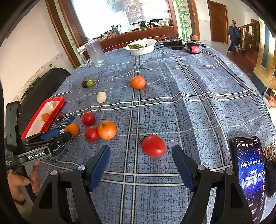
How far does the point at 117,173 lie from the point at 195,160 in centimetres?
11.8

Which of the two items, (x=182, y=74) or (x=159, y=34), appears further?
(x=159, y=34)

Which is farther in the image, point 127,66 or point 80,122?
point 127,66

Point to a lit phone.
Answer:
[250, 172]

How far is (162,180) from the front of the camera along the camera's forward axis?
12.5 centimetres

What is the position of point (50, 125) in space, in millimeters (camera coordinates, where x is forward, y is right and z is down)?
(273, -322, 26)

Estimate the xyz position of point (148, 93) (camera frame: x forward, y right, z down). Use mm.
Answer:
(248, 18, -60)

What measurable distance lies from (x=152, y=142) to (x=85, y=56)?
5.056ft

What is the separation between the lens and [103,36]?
1.03 metres

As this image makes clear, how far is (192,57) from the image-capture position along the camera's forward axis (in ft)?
1.00

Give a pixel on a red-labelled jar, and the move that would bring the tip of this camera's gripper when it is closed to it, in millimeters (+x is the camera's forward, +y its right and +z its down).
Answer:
(195, 47), offset (206, 232, -342)

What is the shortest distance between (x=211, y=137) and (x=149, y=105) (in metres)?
0.14

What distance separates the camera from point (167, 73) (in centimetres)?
27.2

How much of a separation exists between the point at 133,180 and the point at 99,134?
9.8 cm

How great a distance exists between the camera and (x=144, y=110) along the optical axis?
21.6cm

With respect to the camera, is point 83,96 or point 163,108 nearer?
point 163,108

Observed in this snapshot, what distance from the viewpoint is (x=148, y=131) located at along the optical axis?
7.17 inches

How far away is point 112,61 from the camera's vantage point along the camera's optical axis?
475mm

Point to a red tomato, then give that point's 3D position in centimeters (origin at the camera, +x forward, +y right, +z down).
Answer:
[153,145], at (13.6, 1.7, 3.6)

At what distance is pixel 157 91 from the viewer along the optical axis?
239mm
